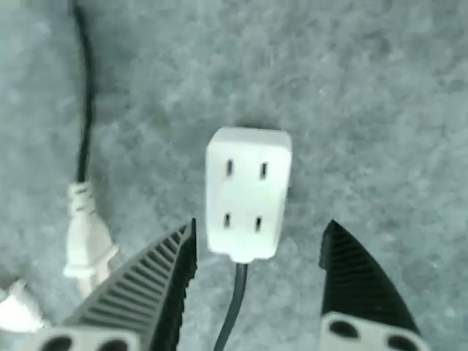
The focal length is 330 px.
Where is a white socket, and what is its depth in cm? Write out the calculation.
Position in the image: (248, 189)
Endpoints: (241, 263), (250, 128)
Size in pixels = √((250 - 241)² + (263 - 128)²) = 135 px
Real size ≈ 5.5 cm
Depth = focal length · real size / size in pixels = 330 · 5.5 / 135 = 13.4 cm
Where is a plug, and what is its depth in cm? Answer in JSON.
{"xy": [87, 234], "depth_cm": 15.0}
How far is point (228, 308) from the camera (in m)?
0.171
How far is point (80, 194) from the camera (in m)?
0.148
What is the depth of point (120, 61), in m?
0.135
